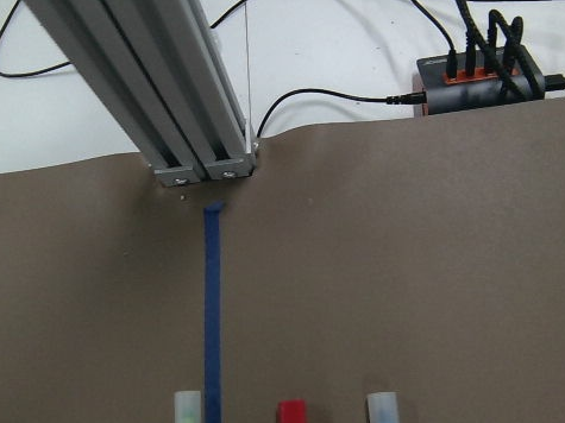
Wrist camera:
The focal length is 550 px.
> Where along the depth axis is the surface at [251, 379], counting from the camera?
32.8 cm
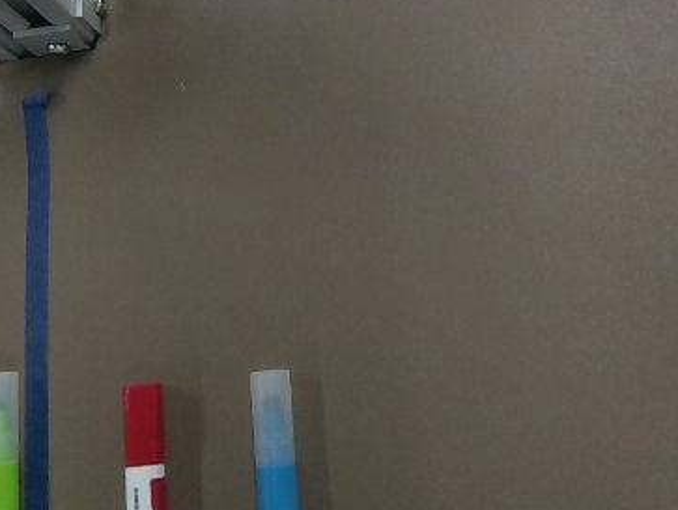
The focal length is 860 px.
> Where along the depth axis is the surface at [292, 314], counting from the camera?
35.1 cm
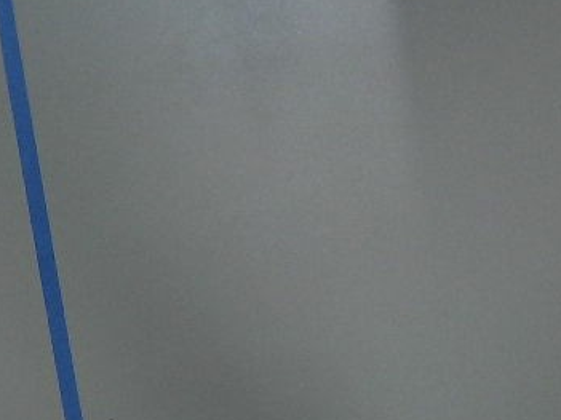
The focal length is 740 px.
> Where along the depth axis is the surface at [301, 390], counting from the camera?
41.5 cm
